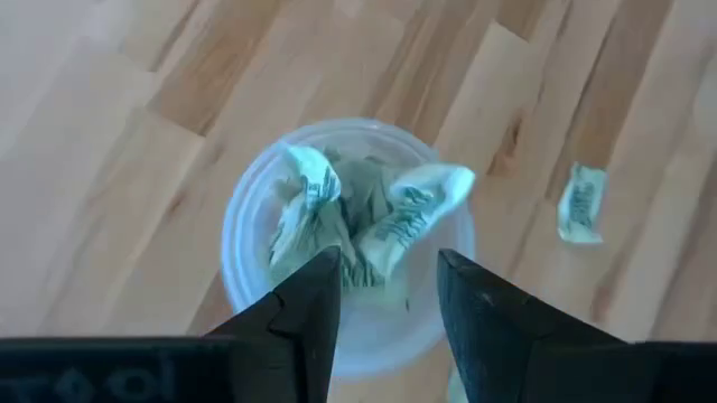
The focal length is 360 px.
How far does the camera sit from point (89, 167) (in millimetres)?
209

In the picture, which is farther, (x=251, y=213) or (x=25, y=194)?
(x=25, y=194)

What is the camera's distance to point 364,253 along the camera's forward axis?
162mm

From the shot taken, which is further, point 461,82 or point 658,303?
point 658,303

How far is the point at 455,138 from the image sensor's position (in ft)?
0.837

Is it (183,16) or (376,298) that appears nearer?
(376,298)

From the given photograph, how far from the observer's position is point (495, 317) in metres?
0.071

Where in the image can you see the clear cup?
[242, 242]

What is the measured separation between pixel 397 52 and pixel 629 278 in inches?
9.65

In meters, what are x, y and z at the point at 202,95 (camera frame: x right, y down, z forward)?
(-0.098, -0.068, 0.224)

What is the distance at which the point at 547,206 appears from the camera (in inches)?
10.48

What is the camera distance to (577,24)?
0.920ft

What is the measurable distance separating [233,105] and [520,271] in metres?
0.225

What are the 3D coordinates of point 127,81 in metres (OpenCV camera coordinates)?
(-0.140, -0.074, 0.216)

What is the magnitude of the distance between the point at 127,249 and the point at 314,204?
13.0 centimetres

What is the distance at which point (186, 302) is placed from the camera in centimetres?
21.5

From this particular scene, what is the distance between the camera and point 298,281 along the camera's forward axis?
0.080m

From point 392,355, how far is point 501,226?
14.5 cm
